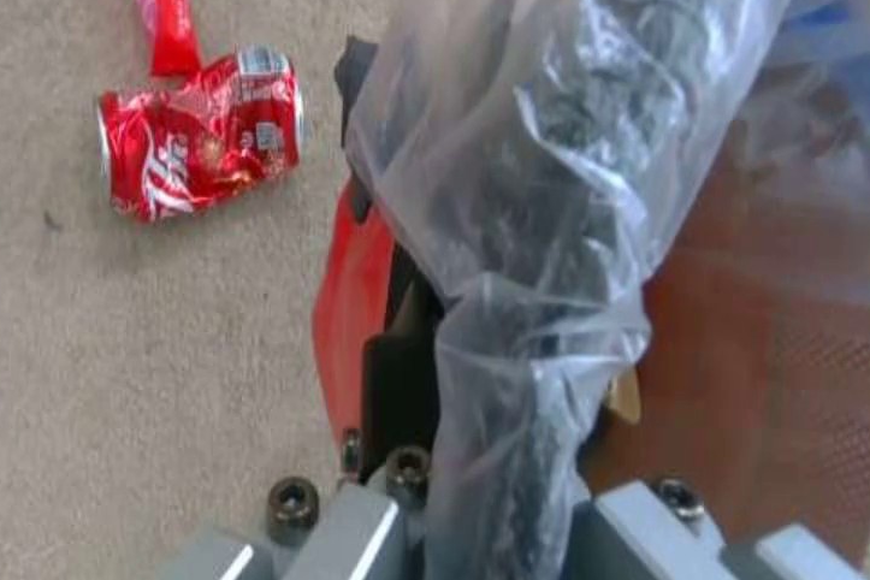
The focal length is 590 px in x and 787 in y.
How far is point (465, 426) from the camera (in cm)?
8.5
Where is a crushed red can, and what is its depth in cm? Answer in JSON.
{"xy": [183, 149], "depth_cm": 37.7}
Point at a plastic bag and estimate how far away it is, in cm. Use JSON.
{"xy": [576, 43], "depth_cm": 7.8}
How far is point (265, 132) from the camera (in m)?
0.394
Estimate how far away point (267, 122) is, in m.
0.390
